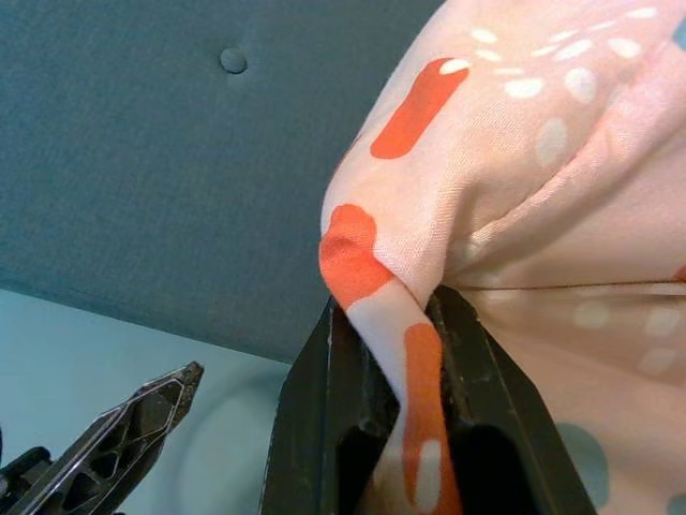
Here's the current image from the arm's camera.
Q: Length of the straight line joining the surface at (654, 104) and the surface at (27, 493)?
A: Roughly 20.4 centimetres.
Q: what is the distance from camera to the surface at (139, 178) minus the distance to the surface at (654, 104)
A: Roughly 23.4 centimetres.
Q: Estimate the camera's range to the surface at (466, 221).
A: 7.9 centimetres, roughly.
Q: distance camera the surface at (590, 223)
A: Depth: 9.0 centimetres.
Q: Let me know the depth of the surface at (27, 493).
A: Estimated at 14.1 centimetres.
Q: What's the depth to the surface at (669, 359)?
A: Estimated at 10.3 centimetres.
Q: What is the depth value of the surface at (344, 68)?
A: The camera is 42.0 centimetres from the surface at (344, 68).
